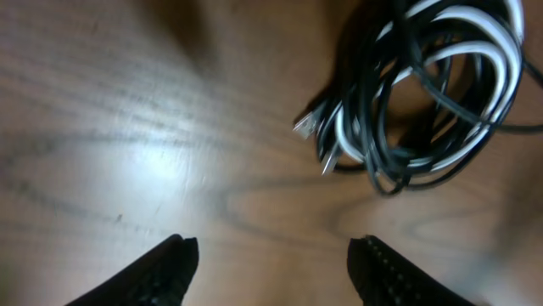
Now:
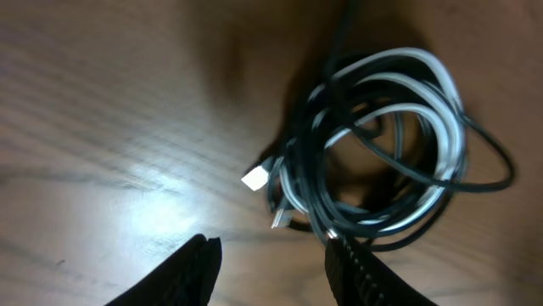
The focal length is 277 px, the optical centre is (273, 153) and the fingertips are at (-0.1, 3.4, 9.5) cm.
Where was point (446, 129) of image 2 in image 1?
[506, 69]
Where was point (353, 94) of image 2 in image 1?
[425, 32]
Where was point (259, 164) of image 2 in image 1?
[310, 112]
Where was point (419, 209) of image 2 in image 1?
[462, 149]
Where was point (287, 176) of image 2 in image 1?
[341, 123]
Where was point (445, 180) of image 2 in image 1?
[494, 123]
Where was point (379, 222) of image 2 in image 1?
[425, 163]
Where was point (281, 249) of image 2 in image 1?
[321, 189]
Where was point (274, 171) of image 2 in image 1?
[327, 119]
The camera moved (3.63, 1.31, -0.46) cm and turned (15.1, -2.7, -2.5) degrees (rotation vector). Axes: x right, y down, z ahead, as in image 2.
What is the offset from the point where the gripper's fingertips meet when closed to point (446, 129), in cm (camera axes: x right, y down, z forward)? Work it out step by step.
Same point in image 1: (506, 69)
Lens distortion: small
With the camera's turn undone = (506, 69) rotated by (-15.1, 2.7, 2.5) degrees = (521, 153)
Shift in x = 521 − 446 = 75 px
Pixels from centre = 521 − 273 = 248 px
Depth = (focal length × move right − pixels from centre × move ahead) / shift = (277 × 3.63 − 248 × (-0.46)) / 75 = (1005.51 − (-114.08)) / 75 = 1119.59 / 75 = 14.9 cm
Right of the camera = (x − centre x) × depth / focal length = (446 − 273) × 14.9 / 277 = 9.3 cm
Down from the camera = (y − centre y) × depth / focal length = (129 − 153) × 14.9 / 277 = -1.3 cm
Offset = (right, down, depth) − fingertips = (9.3, -1.3, 14.9) − (-0.1, 3.4, 9.5) = (9.4, -4.7, 5.4) cm
Would closing now pinch that exact spot? no
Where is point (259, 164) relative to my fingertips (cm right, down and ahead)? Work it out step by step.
Same point in image 1: (310, 112)
Lens distortion: small
With the camera's turn undone = (310, 112) rotated by (-15.1, 2.7, 2.5) degrees = (323, 187)
Shift in x = 323 − 259 = 64 px
Pixels from centre = 323 − 273 = 50 px
Depth = (focal length × move right − pixels from centre × move ahead) / shift = (277 × 3.63 − 50 × (-0.46)) / 64 = (1005.51 − (-23)) / 64 = 1028.51 / 64 = 16.1 cm
Right of the camera = (x − centre x) × depth / focal length = (259 − 273) × 16.1 / 277 = -0.8 cm
Down from the camera = (y − centre y) × depth / focal length = (164 − 153) × 16.1 / 277 = 0.6 cm
Offset = (right, down, depth) − fingertips = (-0.8, 0.6, 16.1) − (-0.1, 3.4, 9.5) = (-0.7, -2.8, 6.6) cm
Would closing now pinch that exact spot? no
